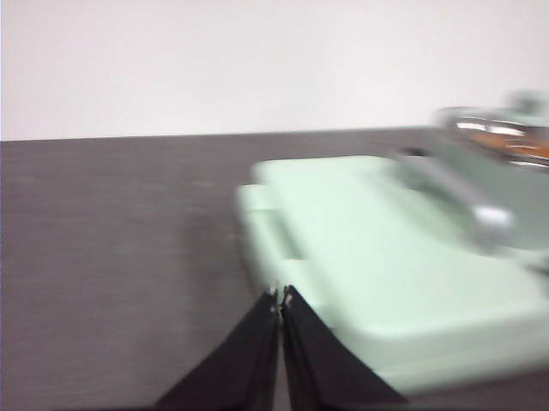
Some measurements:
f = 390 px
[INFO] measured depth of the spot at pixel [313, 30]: 69.2 cm
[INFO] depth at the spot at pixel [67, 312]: 34.2 cm
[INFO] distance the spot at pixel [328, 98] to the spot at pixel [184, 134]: 28.7 cm
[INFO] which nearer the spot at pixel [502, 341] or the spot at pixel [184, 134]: the spot at pixel [502, 341]
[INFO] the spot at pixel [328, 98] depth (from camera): 76.3 cm
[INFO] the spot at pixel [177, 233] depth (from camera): 45.5 cm
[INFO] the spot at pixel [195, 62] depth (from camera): 66.4 cm
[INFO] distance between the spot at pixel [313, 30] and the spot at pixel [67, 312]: 58.9 cm
